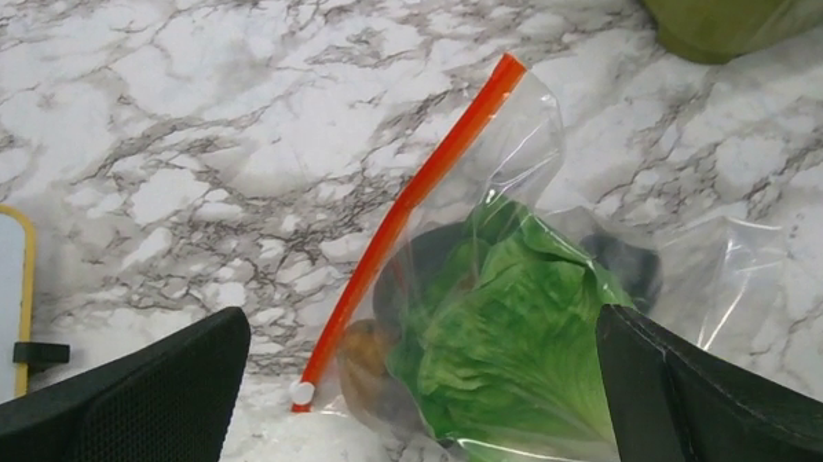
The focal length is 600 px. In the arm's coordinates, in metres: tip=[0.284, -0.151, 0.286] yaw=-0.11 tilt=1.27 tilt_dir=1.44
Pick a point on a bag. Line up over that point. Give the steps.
Bag: at (456, 360)
Going straight down, the gripper lands at: (414, 408)
Gap right in the picture ≈ 0.020 m
Gap up in the picture ≈ 0.020 m
Picture right, in the arm's axes = (cos(yaw), sin(yaw)) = (cos(-0.11), sin(-0.11)) = (0.994, -0.110)
Picture up, in the arm's axes = (-sin(yaw), cos(yaw)) = (0.110, 0.994)
Move = gap right · picture right + gap up · picture up = 0.020 · (0.994, -0.110) + 0.020 · (0.110, 0.994) = (0.022, 0.018) m
Goal = tip + move = (0.284, -0.151) + (0.022, 0.018) = (0.306, -0.133) m
Distance to move = √(0.022² + 0.018²) = 0.028 m
Already lined up (within 0.02 m)? 0.028 ≥ 0.02, so no
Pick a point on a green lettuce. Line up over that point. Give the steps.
Green lettuce: at (492, 360)
Going straight down, the gripper lands at: (414, 408)
Gap right in the picture ≈ 0.037 m
Gap up in the picture ≈ 0.018 m
Picture right, in the arm's axes = (cos(yaw), sin(yaw)) = (cos(-0.11), sin(-0.11)) = (0.994, -0.110)
Picture up, in the arm's axes = (-sin(yaw), cos(yaw)) = (0.110, 0.994)
Move = gap right · picture right + gap up · picture up = 0.037 · (0.994, -0.110) + 0.018 · (0.110, 0.994) = (0.039, 0.014) m
Goal = tip + move = (0.284, -0.151) + (0.039, 0.014) = (0.323, -0.137) m
Distance to move = √(0.039² + 0.014²) = 0.041 m
Already lined up (within 0.02 m)? 0.041 ≥ 0.02, so no
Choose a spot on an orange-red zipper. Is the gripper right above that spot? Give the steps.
Orange-red zipper: at (508, 72)
Going straight down, the gripper lands at: (414, 408)
Gap right in the picture ≈ 0.041 m
Gap up in the picture ≈ 0.144 m
Picture right, in the arm's axes = (cos(yaw), sin(yaw)) = (cos(-0.11), sin(-0.11)) = (0.994, -0.110)
Picture up, in the arm's axes = (-sin(yaw), cos(yaw)) = (0.110, 0.994)
Move = gap right · picture right + gap up · picture up = 0.041 · (0.994, -0.110) + 0.144 · (0.110, 0.994) = (0.057, 0.139) m
Goal = tip + move = (0.284, -0.151) + (0.057, 0.139) = (0.341, -0.012) m
Distance to move = √(0.057² + 0.139²) = 0.150 m
Lined up (within 0.02 m)? 0.150 ≥ 0.02, so no
